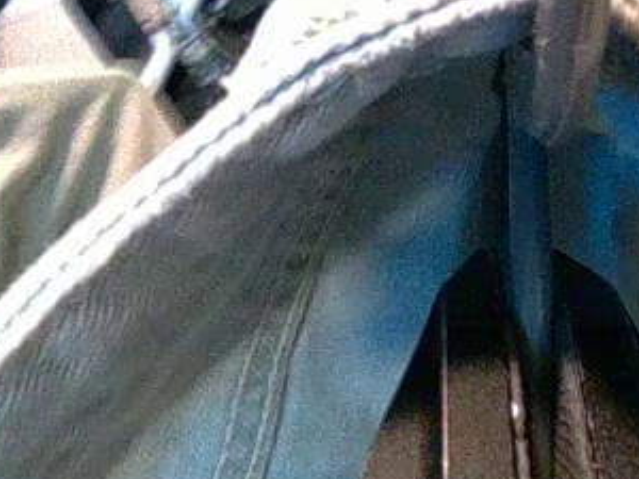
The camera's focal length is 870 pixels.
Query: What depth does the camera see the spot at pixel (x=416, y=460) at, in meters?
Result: About 0.073 meters.
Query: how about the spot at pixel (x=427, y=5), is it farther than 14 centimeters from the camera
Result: No.
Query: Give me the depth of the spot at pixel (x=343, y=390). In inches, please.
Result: About 4.6 inches.
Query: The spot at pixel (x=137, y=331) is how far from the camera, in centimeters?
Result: About 8.8 centimeters.
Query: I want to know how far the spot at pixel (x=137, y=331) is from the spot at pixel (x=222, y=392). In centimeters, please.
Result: About 2.8 centimeters.
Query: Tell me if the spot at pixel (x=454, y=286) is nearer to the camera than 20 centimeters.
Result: Yes.
